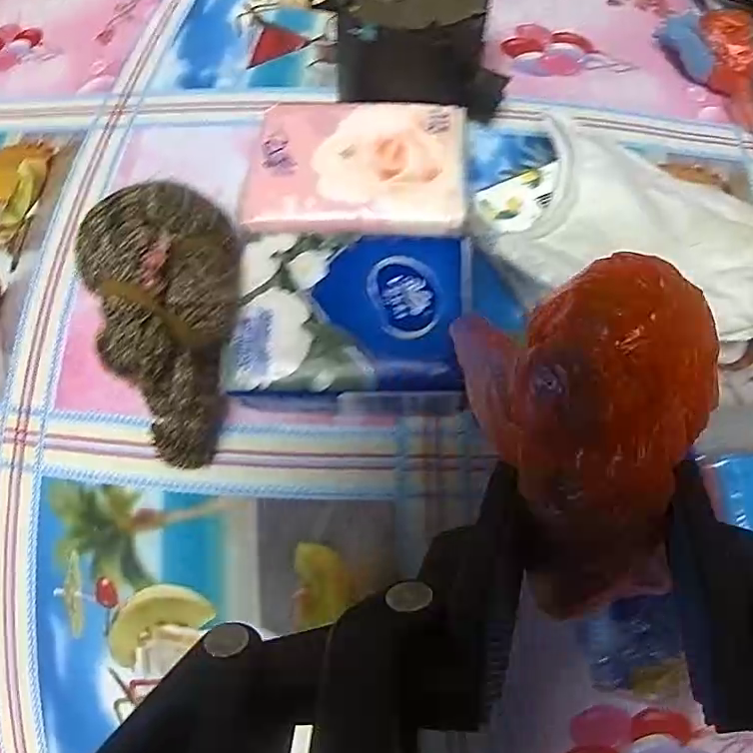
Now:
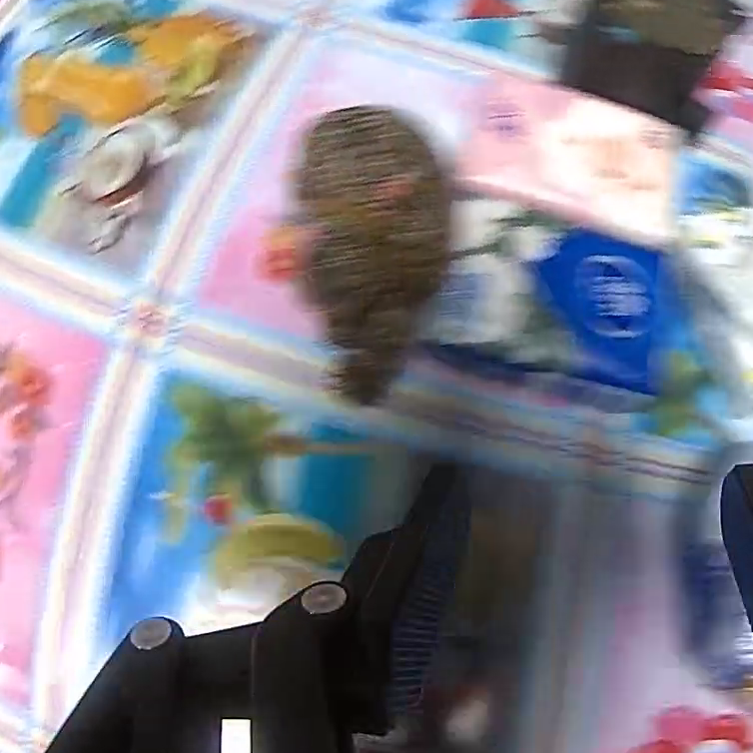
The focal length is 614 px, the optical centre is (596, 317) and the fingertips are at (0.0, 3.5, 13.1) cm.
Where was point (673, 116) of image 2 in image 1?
[455, 95]
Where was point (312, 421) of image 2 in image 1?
[165, 492]
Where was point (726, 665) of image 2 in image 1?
[616, 661]
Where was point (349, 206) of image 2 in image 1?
[126, 283]
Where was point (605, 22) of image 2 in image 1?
[356, 24]
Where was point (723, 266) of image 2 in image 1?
[521, 232]
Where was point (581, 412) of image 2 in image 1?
[411, 423]
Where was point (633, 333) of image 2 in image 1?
[426, 329]
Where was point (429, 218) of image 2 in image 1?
[204, 271]
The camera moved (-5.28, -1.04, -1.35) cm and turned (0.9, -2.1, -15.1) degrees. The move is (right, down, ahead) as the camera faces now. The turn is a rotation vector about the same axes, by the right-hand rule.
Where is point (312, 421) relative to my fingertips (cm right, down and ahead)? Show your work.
In image 1: (165, 492)
Lens distortion: too large to triangulate
Depth ≈ 16.7 cm
Right of the camera ≈ -8.5 cm
Down from the camera ≈ 3.1 cm
From the fingertips = (right, down, depth) - fingertips = (-8.5, 3.1, 16.7) - (0.0, 3.5, 13.1) = (-8.5, -0.4, 3.6) cm
Between the fingers? no
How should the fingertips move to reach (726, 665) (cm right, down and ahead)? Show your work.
In image 1: (616, 661)
Lens distortion: too large to triangulate
Depth ≈ 15.5 cm
Right of the camera ≈ 3.8 cm
Down from the camera ≈ 10.1 cm
From the fingertips = (right, down, depth) - fingertips = (3.8, 10.1, 15.5) - (0.0, 3.5, 13.1) = (3.8, 6.6, 2.4) cm
Between the fingers? no
